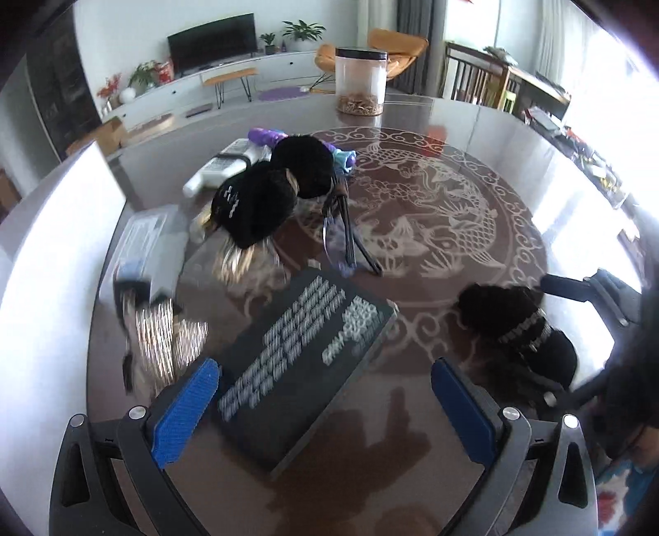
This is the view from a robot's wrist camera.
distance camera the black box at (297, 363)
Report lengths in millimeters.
about 117 mm
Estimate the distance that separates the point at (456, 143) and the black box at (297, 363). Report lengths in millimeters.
about 396 mm
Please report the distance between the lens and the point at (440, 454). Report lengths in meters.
about 0.116 m
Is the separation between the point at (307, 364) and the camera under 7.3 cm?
nope
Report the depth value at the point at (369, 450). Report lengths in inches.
about 4.8 in
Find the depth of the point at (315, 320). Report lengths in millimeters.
about 128 mm
